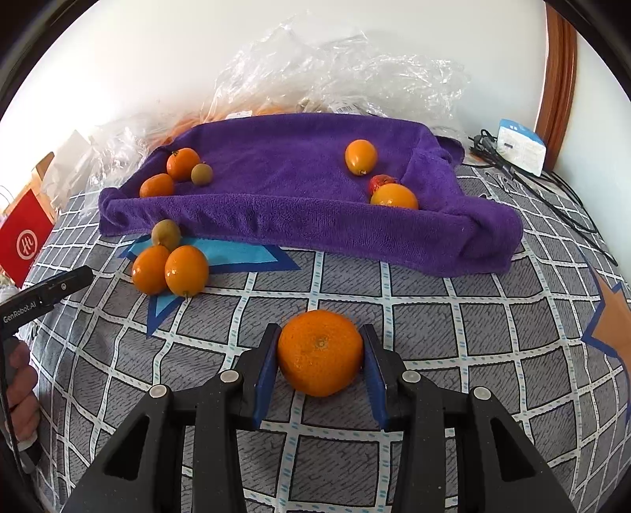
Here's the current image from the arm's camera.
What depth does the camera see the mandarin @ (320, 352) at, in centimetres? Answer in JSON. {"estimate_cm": 10}
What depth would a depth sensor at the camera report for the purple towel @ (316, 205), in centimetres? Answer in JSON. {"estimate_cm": 14}
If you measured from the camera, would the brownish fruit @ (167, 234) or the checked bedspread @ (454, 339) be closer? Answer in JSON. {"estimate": "checked bedspread"}
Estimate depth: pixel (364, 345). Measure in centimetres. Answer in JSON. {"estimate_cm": 10}
